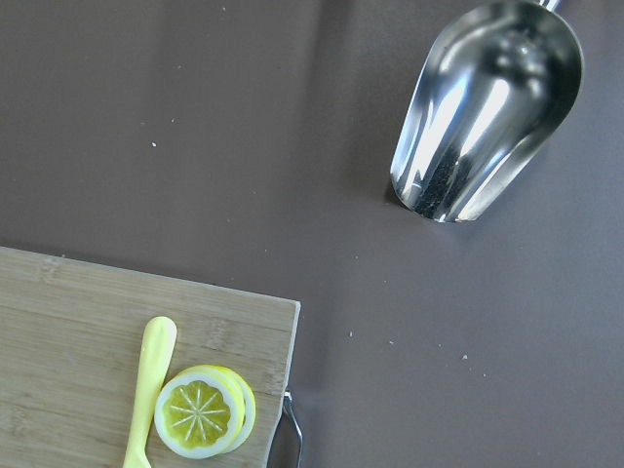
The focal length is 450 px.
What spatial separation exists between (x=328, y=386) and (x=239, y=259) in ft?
0.367

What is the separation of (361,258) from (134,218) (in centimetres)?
17.5

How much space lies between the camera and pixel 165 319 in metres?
0.313

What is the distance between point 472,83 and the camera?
0.995ft

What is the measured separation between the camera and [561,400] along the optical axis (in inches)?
12.12

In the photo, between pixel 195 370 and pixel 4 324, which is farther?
pixel 4 324

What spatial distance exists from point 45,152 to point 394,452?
1.138ft

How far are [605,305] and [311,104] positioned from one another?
251 mm

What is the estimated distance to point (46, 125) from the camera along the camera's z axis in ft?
1.167

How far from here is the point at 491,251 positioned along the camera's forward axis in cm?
31.9

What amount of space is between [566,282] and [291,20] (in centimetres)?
27.7

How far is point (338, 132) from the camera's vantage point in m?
0.334

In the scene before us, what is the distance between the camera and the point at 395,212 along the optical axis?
32.7 centimetres

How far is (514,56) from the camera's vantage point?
0.298 meters

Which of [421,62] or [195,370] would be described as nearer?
[195,370]

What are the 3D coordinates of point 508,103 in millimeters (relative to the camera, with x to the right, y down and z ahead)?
(130, -86, 301)

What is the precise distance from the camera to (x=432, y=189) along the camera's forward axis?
0.312m

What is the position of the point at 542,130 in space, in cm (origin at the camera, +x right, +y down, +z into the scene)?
(15.0, -6.7, 29.5)

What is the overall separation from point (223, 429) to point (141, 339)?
0.280 ft

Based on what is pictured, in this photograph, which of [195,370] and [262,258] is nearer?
[195,370]

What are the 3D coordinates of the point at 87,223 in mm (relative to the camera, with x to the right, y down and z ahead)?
(-174, -7, 347)
